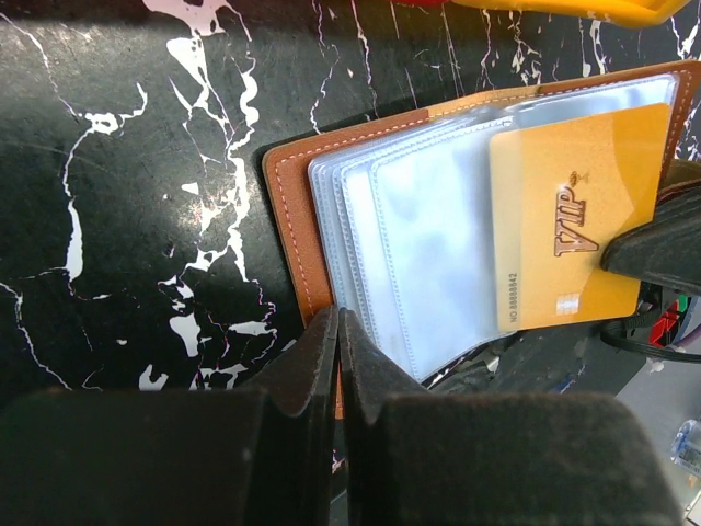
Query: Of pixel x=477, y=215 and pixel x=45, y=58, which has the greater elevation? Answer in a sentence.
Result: It's pixel x=477, y=215.
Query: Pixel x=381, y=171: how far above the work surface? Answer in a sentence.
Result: It's 18 mm up.
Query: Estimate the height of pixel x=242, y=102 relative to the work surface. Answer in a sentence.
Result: It's 0 mm up.
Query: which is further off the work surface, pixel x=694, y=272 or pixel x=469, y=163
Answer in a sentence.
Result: Pixel x=694, y=272 is higher.
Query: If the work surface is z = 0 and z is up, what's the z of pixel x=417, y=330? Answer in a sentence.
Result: It's 17 mm up.
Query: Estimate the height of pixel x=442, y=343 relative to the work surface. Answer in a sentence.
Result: Its height is 18 mm.
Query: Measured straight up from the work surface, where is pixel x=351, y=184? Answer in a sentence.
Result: It's 17 mm up.
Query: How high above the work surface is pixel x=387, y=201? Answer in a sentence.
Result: It's 18 mm up.
